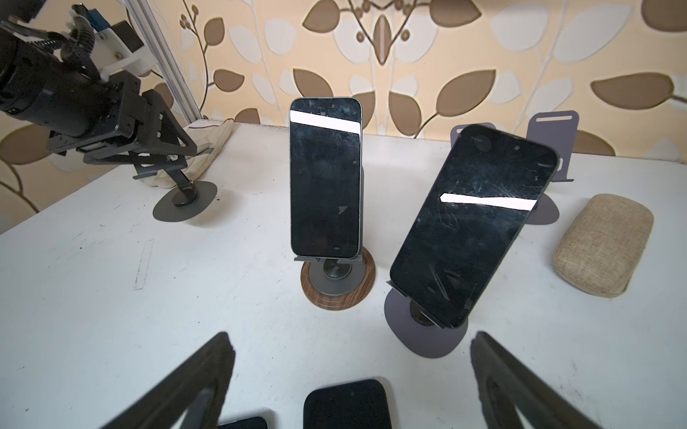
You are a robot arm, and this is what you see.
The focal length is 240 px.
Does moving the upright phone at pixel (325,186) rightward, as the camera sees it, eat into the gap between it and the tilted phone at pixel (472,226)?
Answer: yes
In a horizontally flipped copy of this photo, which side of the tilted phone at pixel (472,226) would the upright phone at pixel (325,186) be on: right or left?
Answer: right
